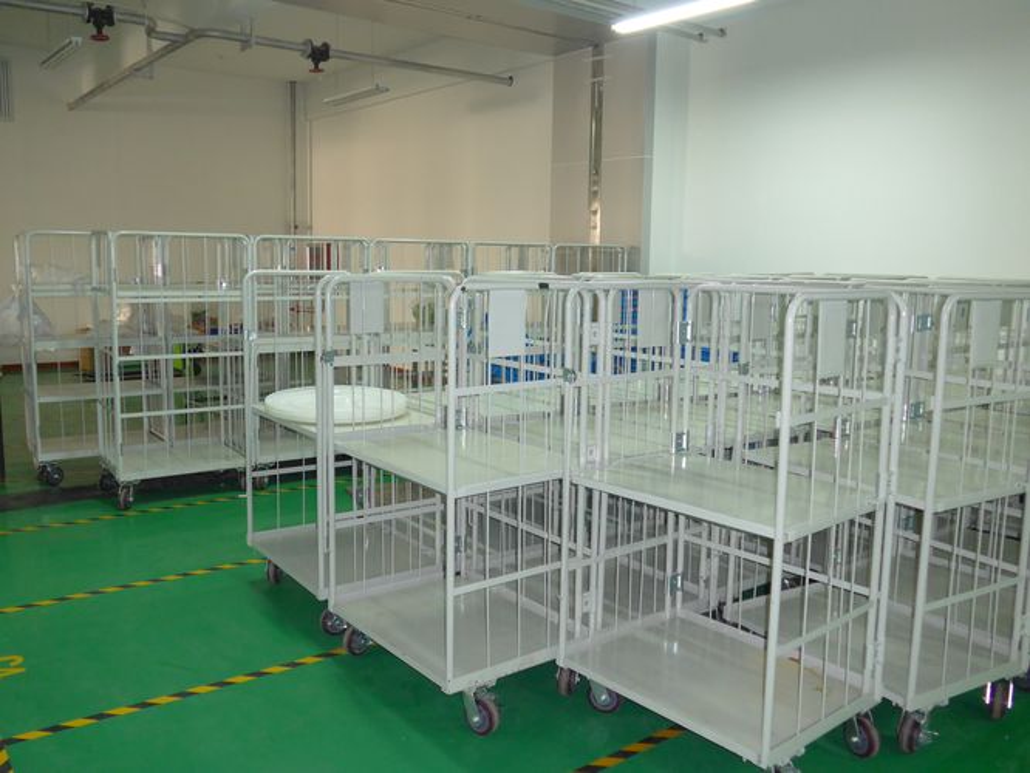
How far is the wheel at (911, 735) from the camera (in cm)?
281.7
